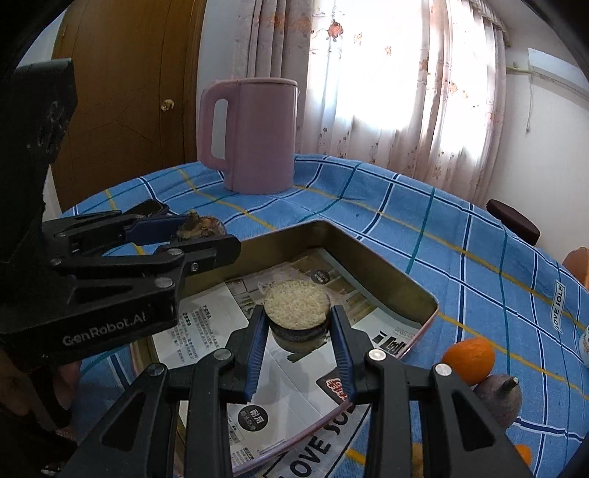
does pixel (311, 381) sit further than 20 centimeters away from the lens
nope
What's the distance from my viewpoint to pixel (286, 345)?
about 11.0 centimeters
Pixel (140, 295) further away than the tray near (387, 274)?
nope
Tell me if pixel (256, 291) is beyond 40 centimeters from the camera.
nope
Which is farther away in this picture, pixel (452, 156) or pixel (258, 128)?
pixel (452, 156)
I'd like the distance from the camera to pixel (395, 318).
about 18.3 centimeters
